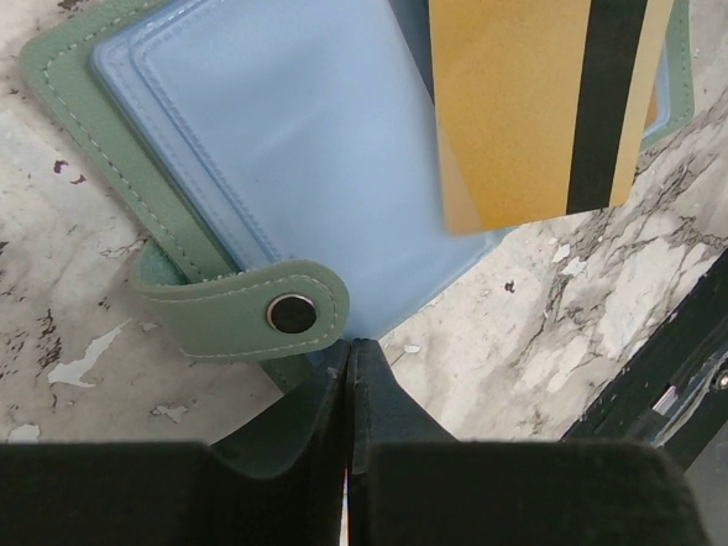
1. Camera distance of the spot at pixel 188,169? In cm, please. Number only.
11.0
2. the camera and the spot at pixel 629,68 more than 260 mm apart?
No
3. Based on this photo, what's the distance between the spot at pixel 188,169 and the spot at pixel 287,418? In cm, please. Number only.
5.5
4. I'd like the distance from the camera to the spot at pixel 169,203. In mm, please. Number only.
114
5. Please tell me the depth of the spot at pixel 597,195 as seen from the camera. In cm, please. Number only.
14.8
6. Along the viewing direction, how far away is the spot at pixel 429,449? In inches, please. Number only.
1.3
